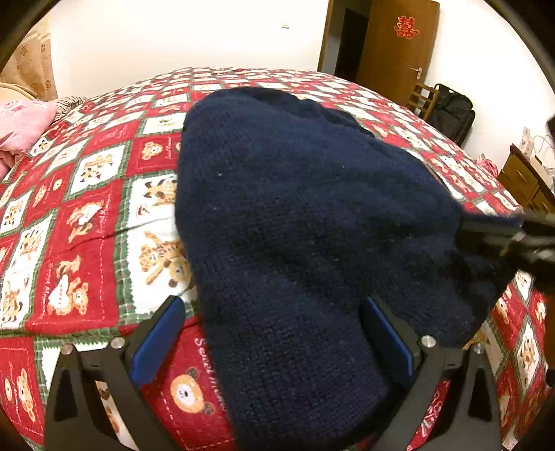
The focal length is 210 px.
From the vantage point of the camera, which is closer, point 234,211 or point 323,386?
point 323,386

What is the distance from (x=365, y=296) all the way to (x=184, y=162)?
0.456ft

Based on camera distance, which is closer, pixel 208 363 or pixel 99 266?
pixel 208 363

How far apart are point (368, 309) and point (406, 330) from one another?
24 millimetres

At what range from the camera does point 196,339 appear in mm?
94

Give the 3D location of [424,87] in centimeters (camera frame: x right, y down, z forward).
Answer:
(148.9, -145.5, 127.1)

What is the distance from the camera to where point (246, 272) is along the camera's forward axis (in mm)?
91

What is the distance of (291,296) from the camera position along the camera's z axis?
89mm

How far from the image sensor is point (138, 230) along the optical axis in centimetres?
13.0

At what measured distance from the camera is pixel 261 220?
0.321 feet

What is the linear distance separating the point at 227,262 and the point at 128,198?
0.126 meters

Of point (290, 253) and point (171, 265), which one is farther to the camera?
point (171, 265)

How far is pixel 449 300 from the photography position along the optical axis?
105mm

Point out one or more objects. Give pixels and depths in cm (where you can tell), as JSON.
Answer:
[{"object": "navy knitted sweater", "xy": [295, 215], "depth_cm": 10.2}, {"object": "chair", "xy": [421, 97], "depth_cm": 134.0}, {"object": "black bag", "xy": [454, 111]}, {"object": "red bear-print bedspread", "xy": [86, 243]}, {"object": "dresser", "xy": [523, 180]}, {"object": "wooden door", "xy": [395, 45]}]

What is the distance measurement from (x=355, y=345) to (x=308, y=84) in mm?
758

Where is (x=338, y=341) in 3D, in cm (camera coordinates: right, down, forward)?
(2.9, 4.6, 8.2)

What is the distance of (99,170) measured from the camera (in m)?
0.176

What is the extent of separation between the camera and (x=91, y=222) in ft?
0.426
